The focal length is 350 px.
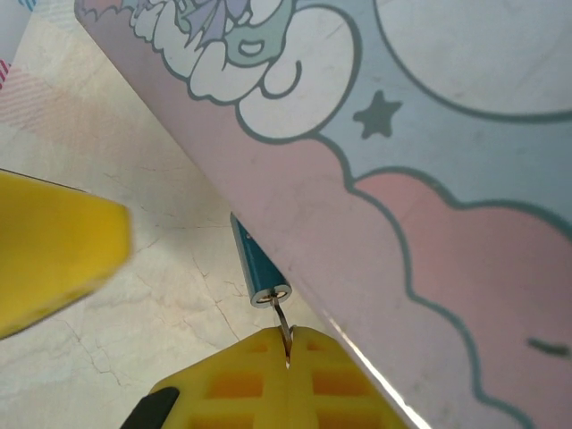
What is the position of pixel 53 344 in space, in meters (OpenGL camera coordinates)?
(-0.147, -0.083, -0.223)

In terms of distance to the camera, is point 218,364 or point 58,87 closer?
point 218,364

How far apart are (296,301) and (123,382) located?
10.8 cm

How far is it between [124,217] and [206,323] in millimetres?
69

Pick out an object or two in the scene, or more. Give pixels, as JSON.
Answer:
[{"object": "thin dark metal key", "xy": [283, 320]}]

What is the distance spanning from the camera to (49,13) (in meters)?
0.42

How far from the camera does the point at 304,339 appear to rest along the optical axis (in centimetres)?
8.3

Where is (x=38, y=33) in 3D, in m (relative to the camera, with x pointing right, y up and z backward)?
(-0.301, 0.226, -0.432)

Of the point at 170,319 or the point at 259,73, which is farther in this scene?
the point at 170,319

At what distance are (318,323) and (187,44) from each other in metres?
0.09

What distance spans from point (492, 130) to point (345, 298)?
0.074 feet

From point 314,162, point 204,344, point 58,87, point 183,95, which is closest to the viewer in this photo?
point 314,162

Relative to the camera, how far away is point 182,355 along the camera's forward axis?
0.15 metres

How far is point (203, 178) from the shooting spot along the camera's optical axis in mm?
175

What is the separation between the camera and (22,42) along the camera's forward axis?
0.47 metres

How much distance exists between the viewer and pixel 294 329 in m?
0.09

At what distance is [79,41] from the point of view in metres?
0.34

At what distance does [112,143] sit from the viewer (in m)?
0.24
